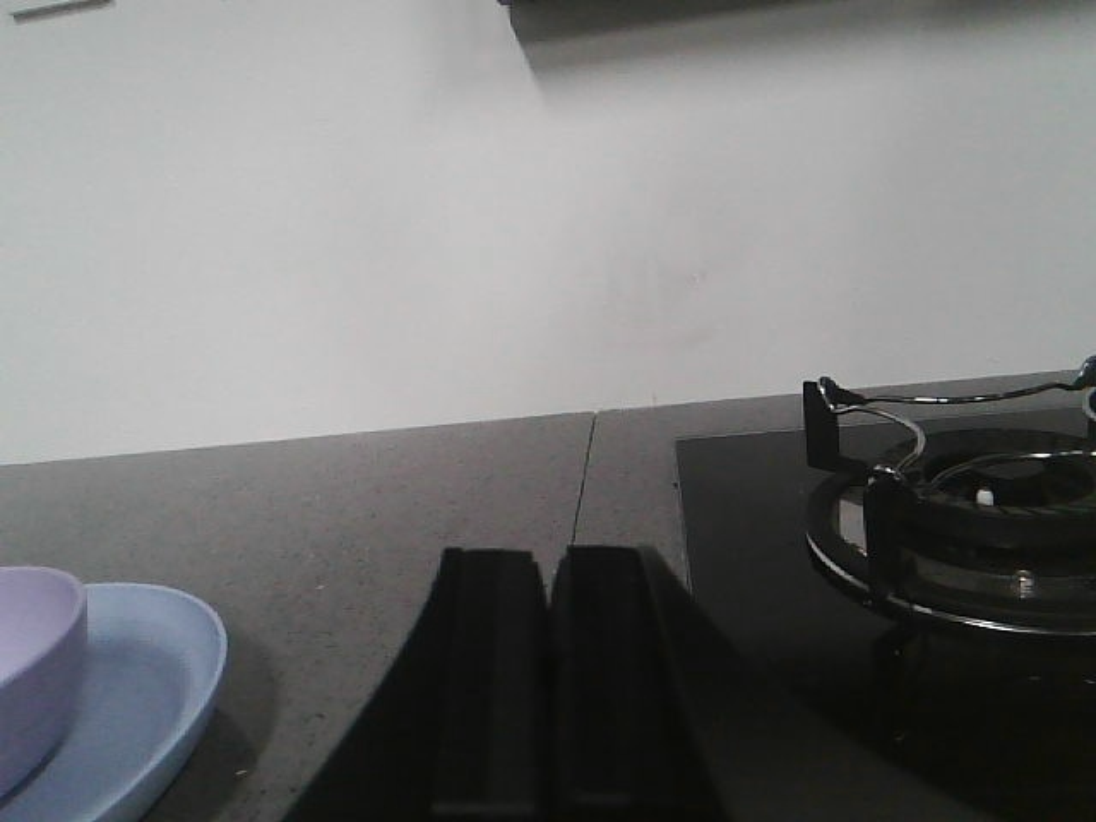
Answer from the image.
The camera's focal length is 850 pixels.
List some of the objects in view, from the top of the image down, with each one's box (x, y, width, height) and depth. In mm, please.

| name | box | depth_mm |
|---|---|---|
| black gas stove | [678, 360, 418, 460] | 357 |
| purple bowl | [0, 567, 87, 231] | 346 |
| blue plate | [0, 584, 228, 238] | 372 |

